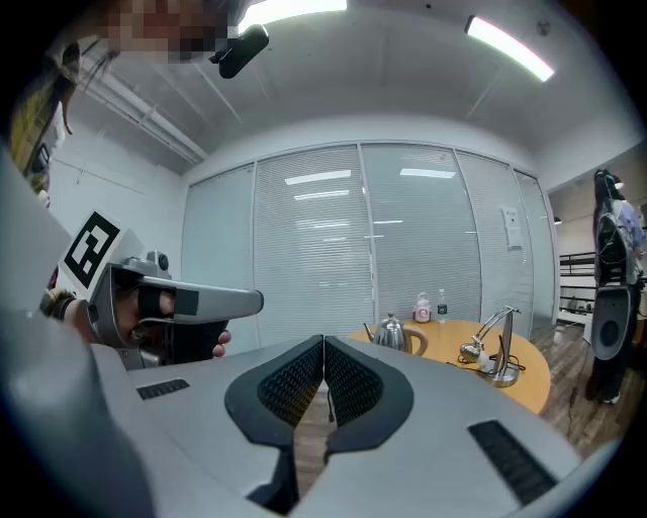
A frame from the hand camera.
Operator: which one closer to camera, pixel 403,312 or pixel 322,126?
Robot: Should be pixel 403,312.
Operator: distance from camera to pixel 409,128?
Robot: 124 cm from the camera.
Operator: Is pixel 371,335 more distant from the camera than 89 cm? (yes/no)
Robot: No
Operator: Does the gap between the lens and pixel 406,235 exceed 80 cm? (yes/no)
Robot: Yes
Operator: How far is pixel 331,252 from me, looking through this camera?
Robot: Looks like 124 cm.
